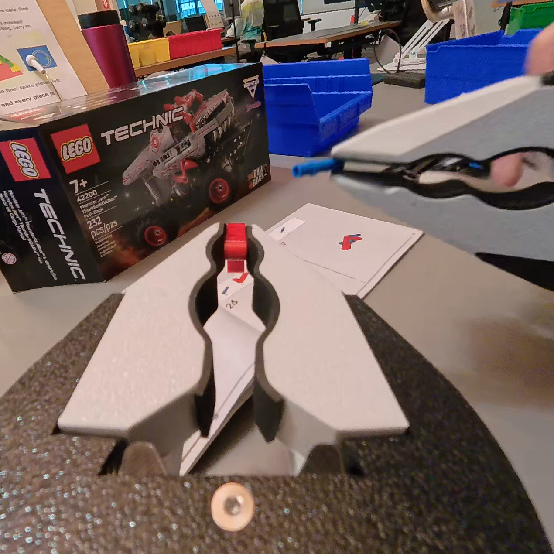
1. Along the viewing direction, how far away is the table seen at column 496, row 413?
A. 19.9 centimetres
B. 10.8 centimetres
A
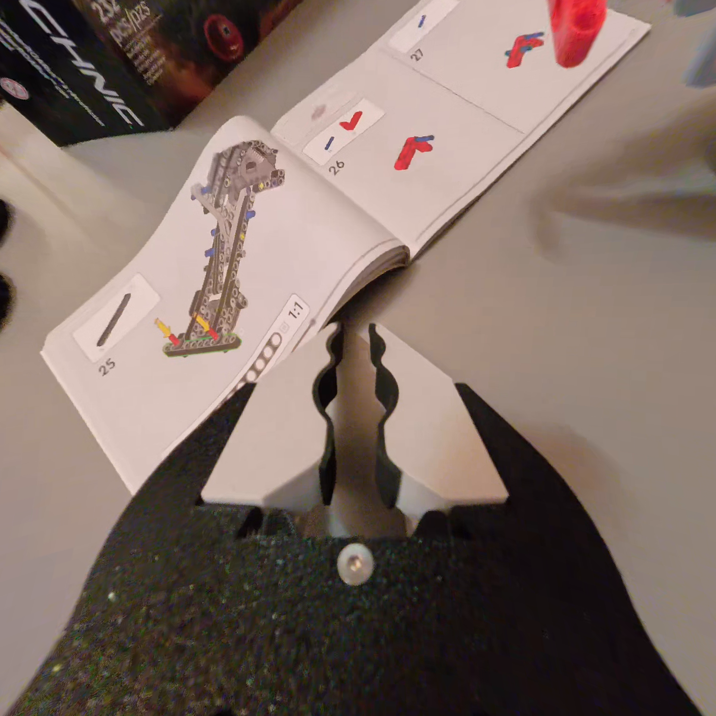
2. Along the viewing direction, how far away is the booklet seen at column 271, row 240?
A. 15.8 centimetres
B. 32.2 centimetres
A
